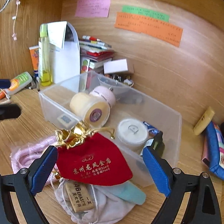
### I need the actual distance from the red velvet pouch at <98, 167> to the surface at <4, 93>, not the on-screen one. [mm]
372 millimetres

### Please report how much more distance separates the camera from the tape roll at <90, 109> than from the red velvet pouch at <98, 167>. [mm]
84 millimetres

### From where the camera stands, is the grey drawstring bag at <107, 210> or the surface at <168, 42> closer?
the grey drawstring bag at <107, 210>

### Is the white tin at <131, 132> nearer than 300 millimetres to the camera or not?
yes

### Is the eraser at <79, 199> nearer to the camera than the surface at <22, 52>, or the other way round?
the eraser at <79, 199>

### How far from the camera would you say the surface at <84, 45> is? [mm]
279 millimetres

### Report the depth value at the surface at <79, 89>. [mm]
283 millimetres

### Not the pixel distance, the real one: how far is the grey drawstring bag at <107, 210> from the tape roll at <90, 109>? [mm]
161 millimetres

